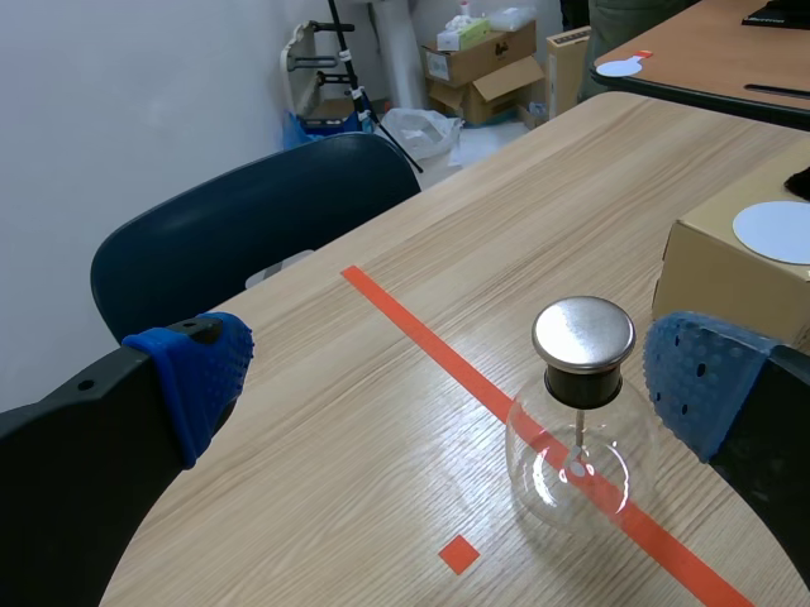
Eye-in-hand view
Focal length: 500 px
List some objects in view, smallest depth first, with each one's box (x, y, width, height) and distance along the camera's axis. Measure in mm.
1. clear glass jar: [506, 297, 152, 239]; 284 mm
2. white round disc: [733, 201, 77, 63]; 337 mm
3. brown cardboard box: [653, 142, 157, 210]; 368 mm
4. dark blue chair: [91, 134, 329, 209]; 615 mm
5. white round disc: [596, 57, 47, 20]; 805 mm
6. brown cardboard box: [545, 27, 46, 93]; 1763 mm
7. black tripod: [328, 0, 96, 173]; 1911 mm
8. white plastic bag: [382, 109, 80, 52]; 2023 mm
9. tissue box: [437, 19, 54, 33]; 2037 mm
10. brown cardboard box: [423, 21, 114, 66]; 2085 mm
11. brown cardboard box: [429, 56, 115, 69]; 2142 mm
12. brown cardboard box: [518, 105, 27, 25]; 2190 mm

